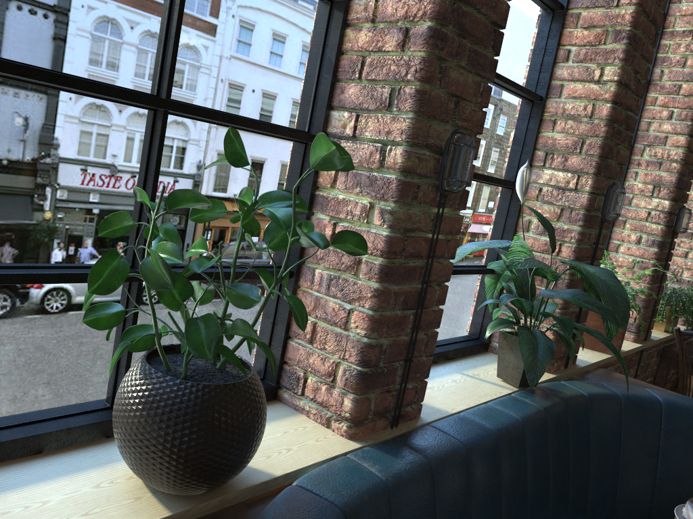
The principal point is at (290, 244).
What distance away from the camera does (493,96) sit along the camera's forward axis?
6.87ft

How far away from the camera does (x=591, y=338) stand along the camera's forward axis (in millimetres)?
2795

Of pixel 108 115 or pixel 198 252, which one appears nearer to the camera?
pixel 108 115

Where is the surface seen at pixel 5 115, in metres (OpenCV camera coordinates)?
(-0.47, -0.21, 0.98)

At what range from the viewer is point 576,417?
2010 mm

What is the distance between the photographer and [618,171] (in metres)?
2.32

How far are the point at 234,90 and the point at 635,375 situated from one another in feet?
9.91

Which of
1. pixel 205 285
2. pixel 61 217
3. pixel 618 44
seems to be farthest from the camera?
pixel 618 44

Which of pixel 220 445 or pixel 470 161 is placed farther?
pixel 470 161

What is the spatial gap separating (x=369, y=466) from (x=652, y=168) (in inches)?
105

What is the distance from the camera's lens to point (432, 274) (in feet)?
4.87

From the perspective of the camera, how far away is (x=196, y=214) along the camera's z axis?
3.89 feet

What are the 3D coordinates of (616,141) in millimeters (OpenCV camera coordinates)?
(1223, -384, 2232)

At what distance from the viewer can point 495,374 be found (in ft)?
7.00

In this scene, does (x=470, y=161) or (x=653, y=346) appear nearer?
(x=470, y=161)

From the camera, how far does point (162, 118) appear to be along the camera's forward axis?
115cm

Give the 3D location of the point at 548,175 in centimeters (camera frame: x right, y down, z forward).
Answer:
(99, -26, 228)

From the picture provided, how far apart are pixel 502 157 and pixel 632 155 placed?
1397 millimetres

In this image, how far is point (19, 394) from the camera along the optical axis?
1098mm

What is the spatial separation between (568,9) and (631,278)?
1333 millimetres

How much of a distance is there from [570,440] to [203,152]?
5.15 ft

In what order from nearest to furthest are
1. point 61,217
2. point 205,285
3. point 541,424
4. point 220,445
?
point 220,445 < point 61,217 < point 205,285 < point 541,424

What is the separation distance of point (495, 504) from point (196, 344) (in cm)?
107
